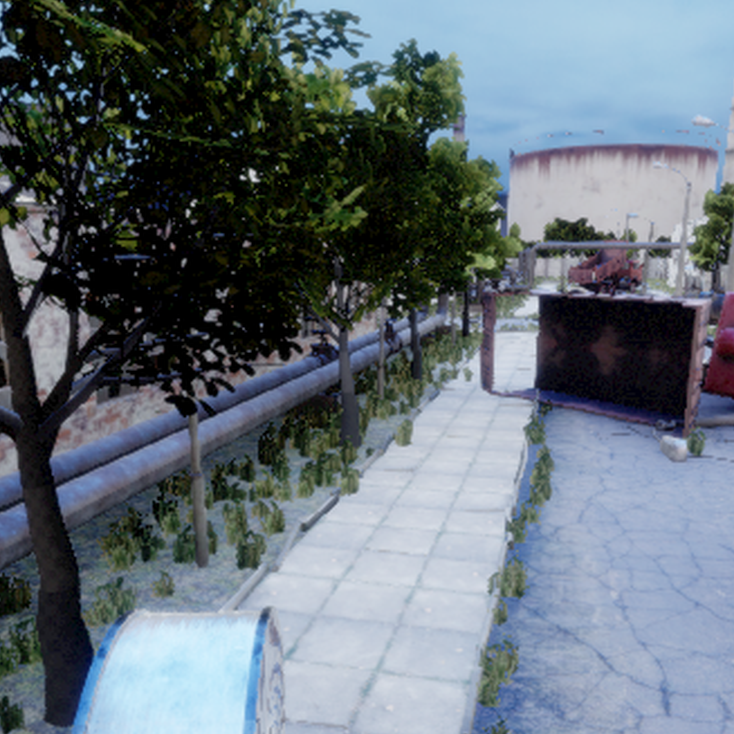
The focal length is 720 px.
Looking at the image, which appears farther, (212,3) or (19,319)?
(19,319)

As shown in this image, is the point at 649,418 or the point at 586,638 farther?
the point at 649,418

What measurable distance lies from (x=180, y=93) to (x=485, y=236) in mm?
18528

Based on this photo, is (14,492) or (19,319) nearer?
(19,319)

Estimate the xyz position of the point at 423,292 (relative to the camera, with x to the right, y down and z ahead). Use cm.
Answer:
(119, -144, 1509)

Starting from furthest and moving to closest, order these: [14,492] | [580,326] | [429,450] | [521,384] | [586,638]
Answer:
1. [521,384]
2. [580,326]
3. [429,450]
4. [14,492]
5. [586,638]

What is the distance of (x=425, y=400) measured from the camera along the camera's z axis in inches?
809

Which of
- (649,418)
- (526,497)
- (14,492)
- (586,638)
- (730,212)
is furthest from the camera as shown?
(730,212)

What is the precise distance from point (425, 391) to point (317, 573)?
44.6ft

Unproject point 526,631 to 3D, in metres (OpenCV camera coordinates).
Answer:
(1.83, 3.06, 7.87)

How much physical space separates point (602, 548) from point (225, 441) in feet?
22.3

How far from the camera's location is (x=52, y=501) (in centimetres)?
626

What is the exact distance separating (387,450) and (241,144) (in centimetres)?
1096

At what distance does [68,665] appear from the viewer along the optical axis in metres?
6.32

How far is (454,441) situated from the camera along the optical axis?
16.5 meters

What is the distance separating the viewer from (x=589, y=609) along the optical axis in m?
8.38

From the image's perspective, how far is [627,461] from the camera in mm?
14734

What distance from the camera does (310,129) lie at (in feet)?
20.8

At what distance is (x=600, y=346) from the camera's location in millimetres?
20356

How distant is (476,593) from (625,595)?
1.88 metres

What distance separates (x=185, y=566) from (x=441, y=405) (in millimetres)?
11893

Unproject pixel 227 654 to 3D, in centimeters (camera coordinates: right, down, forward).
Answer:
(-77, 161, 386)

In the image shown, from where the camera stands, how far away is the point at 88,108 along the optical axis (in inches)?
195
